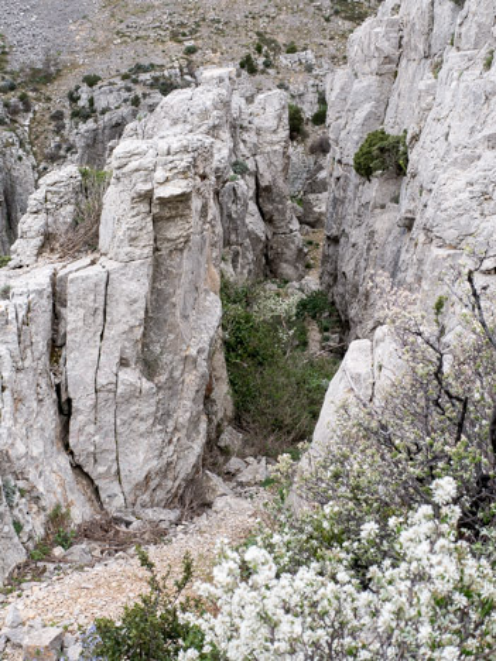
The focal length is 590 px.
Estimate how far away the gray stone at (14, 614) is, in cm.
819.5
